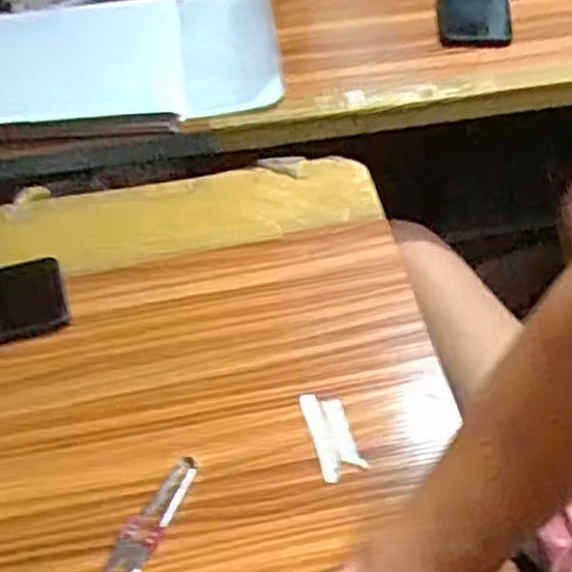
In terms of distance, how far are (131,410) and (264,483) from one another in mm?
120

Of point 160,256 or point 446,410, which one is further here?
point 160,256

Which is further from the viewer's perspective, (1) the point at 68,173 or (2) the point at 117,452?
(1) the point at 68,173

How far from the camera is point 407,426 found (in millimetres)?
592

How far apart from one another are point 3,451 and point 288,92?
0.457 metres

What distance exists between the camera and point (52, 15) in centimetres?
92.2

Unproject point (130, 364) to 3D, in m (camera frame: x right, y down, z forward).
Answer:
(-0.122, 0.062, 0.641)

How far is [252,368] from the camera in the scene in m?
0.636

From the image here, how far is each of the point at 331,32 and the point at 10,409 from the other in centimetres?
56.3

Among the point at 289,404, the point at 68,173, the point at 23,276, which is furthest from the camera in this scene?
the point at 68,173

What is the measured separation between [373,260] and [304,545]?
26.9 cm

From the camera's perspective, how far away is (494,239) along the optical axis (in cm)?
109.4

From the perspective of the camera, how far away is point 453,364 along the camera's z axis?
1.000 meters

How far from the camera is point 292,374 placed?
0.630 meters

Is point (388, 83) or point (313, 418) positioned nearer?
point (313, 418)

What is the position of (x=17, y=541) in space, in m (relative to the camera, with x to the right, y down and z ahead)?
(-0.183, 0.174, 0.548)

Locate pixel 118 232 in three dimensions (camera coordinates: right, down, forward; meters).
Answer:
(-0.148, -0.046, 0.735)

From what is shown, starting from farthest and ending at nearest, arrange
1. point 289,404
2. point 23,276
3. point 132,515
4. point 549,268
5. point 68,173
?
point 549,268 > point 68,173 > point 23,276 > point 289,404 > point 132,515

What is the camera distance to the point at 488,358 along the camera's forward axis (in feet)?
3.282

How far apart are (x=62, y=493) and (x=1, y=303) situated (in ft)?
0.606

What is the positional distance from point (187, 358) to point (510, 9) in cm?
61.9

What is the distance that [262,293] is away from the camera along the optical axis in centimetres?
68.9

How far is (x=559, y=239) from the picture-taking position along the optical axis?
3.659 feet
